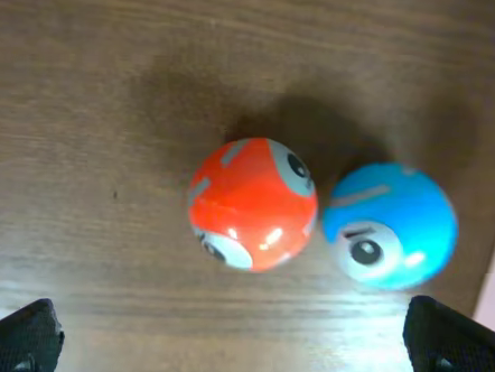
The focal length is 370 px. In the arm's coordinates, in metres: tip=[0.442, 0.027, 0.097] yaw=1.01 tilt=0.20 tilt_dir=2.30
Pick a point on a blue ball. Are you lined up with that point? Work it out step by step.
Blue ball: at (391, 224)
Spot straight below the gripper: (227, 237)
Offset right in the image ≈ 0.068 m
Offset up in the image ≈ 0.004 m
Image right, in the arm's axes = (cos(yaw), sin(yaw)) = (cos(1.01), sin(1.01)) = (0.532, 0.847)
Image up, in the arm's axes = (-sin(yaw), cos(yaw)) = (-0.847, 0.532)
Move = offset right × image right + offset up × image up = 0.068 × (0.532, 0.847) + 0.004 × (-0.847, 0.532) = (0.033, 0.060) m
New position = tip + move = (0.442, 0.027) + (0.033, 0.060) = (0.475, 0.087) m
Length of the move = √(0.033² + 0.060²) = 0.068 m
Lined up (within 0.02 m)? 0.068 ≥ 0.02, so no
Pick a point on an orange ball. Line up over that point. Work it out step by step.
Orange ball: at (252, 205)
Spot straight below the gripper: (227, 237)
Offset right in the image ≈ 0.010 m
Offset up in the image ≈ 0.014 m
Image right, in the arm's axes = (cos(yaw), sin(yaw)) = (cos(1.01), sin(1.01)) = (0.532, 0.847)
Image up, in the arm's axes = (-sin(yaw), cos(yaw)) = (-0.847, 0.532)
Move = offset right × image right + offset up × image up = 0.010 × (0.532, 0.847) + 0.014 × (-0.847, 0.532) = (-0.007, 0.016) m
New position = tip + move = (0.442, 0.027) + (-0.007, 0.016) = (0.435, 0.043) m
Length of the move = √((-0.007)² + 0.016²) = 0.017 m
Lined up before the move (within 0.02 m)? 0.017 < 0.02, so yes
